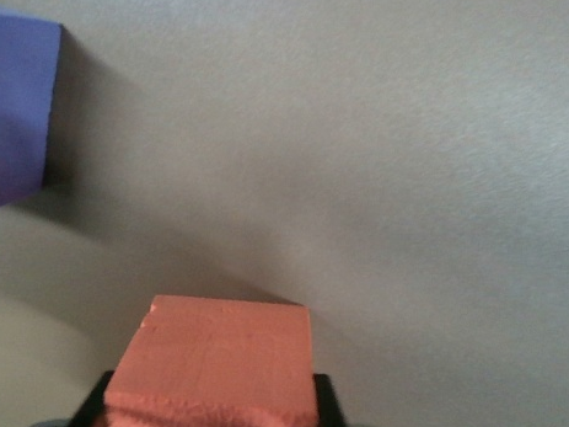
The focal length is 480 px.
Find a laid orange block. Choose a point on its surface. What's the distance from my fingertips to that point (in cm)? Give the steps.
Where the fingertips would meet: pixel (216, 410), depth ~ 16.4 cm
Laid orange block: pixel (213, 419), depth ~ 12.9 cm
Forward = object depth - fingertip depth = 12.9 - 16.4 = -3.5 cm
Right of the fingertips ~ 0.1 cm
Down from the fingertips ~ -1.1 cm
Straight-line distance = sqrt(forward**2 + right**2 + down**2) = sqrt((-3.5)**2 + 0.1**2 + (-1.1)**2) = 3.7 cm
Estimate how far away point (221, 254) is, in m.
0.181
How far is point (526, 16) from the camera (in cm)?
14.5
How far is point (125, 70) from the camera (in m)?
0.161
